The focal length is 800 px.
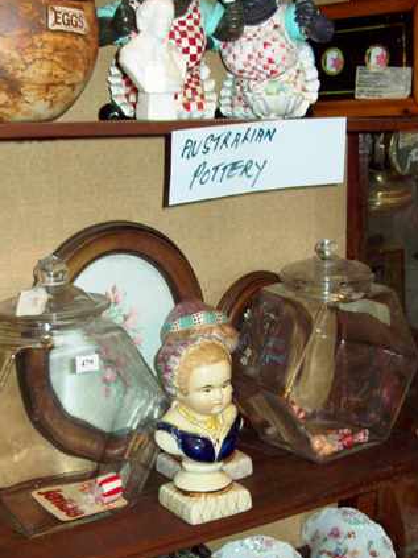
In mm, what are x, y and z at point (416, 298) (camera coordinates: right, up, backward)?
(320, -31, -1234)

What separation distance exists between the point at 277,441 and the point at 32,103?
2.03 feet

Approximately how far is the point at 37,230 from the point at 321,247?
16.3 inches

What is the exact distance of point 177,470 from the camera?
1.07m

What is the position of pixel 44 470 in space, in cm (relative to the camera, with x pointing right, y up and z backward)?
(-22, -26, -107)

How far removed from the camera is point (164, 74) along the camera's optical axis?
3.14 feet

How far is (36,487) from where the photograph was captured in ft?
3.42

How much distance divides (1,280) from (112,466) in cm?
29

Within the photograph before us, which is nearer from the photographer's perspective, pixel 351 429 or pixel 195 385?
pixel 195 385

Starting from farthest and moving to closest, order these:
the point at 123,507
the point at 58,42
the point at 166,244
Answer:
the point at 166,244
the point at 123,507
the point at 58,42

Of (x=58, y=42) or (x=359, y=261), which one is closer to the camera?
(x=58, y=42)

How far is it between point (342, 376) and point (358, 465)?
16cm

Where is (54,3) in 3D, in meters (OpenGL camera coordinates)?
(-0.16, 0.28, -0.84)

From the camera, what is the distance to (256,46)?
3.52 feet

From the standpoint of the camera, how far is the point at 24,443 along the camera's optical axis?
1067 millimetres

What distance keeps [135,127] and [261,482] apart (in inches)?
20.3

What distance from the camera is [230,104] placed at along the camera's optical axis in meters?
1.15

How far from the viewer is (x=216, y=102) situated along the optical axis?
3.81 feet

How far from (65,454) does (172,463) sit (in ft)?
0.48

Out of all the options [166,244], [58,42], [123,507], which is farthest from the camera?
[166,244]

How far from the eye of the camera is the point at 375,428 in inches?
48.4

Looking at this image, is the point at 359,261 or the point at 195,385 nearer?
the point at 195,385

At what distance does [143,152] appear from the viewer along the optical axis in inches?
46.8
